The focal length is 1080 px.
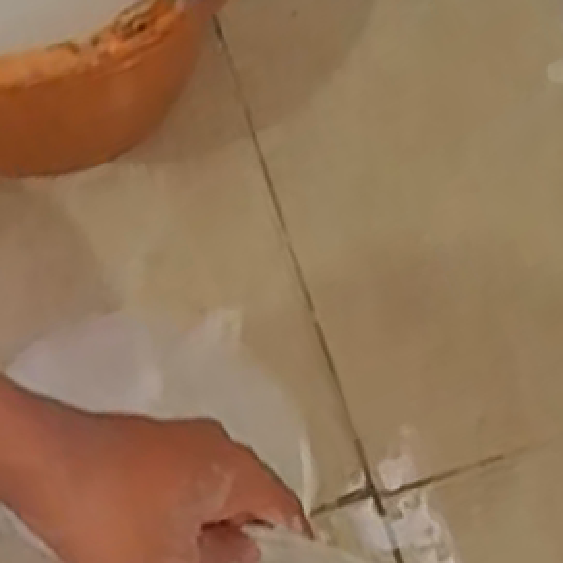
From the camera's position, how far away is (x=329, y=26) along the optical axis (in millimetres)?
658

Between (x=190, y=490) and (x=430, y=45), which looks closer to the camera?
(x=190, y=490)

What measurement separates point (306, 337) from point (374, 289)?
0.156 feet

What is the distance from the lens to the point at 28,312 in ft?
1.92

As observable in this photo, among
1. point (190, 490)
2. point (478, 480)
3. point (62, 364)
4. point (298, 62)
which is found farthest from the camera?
point (298, 62)

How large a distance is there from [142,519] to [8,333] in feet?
0.68

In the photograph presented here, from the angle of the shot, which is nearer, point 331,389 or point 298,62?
point 331,389

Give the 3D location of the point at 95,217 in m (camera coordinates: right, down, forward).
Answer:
(-0.103, -0.035, 0.599)

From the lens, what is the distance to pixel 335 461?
0.57 meters

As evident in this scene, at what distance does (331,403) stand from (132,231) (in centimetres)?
14.5

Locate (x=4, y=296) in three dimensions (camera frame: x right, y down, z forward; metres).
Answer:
(-0.152, 0.009, 0.586)

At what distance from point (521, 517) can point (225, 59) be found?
0.997 feet

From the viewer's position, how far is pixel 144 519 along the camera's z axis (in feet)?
1.34

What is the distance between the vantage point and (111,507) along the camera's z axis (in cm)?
40.0

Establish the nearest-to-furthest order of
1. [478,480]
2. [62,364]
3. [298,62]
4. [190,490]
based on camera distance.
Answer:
1. [190,490]
2. [62,364]
3. [478,480]
4. [298,62]

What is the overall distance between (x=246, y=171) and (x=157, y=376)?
171 millimetres

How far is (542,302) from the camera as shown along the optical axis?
60.8 centimetres

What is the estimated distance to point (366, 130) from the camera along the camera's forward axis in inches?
25.18

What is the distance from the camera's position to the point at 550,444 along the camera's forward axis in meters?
0.58

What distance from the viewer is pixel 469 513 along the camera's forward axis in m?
0.57

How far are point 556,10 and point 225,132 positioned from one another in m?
0.21

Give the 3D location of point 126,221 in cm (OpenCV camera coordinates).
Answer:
(-8.6, -3.3, 60.1)

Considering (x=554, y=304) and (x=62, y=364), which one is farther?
(x=554, y=304)
